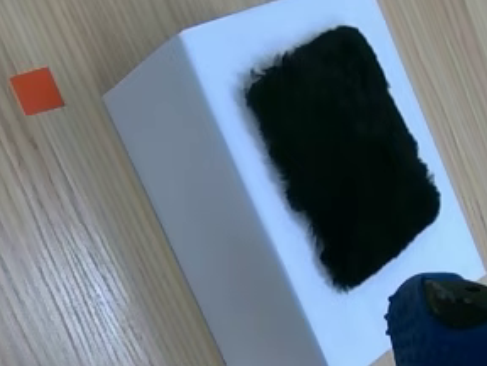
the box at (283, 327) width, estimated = 127 mm
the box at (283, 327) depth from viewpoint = 278 mm
